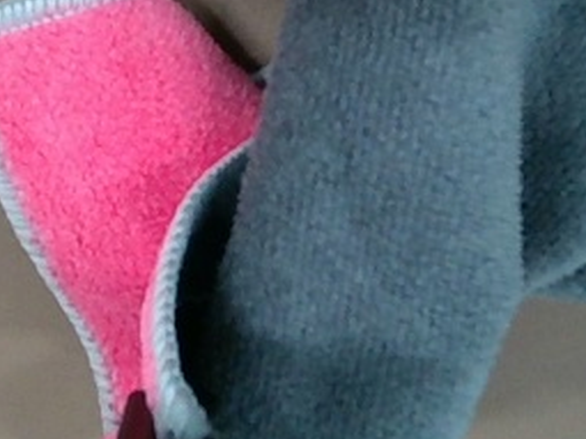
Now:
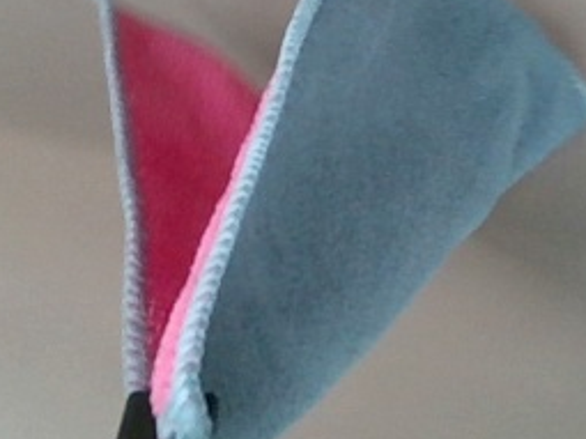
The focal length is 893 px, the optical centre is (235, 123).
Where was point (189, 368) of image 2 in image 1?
moved
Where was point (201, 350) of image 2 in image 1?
moved
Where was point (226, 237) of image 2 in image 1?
moved
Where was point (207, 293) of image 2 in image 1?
moved
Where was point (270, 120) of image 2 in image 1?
moved
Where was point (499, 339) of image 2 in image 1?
out of view
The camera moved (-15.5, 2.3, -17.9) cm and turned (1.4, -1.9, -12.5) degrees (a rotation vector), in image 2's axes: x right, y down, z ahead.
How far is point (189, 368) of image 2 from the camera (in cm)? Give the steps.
In image 1: it moved, so can't triangulate
Estimated depth ~ 14.8 cm
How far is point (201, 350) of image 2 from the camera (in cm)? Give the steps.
In image 1: it moved, so can't triangulate
Estimated depth ~ 15.1 cm
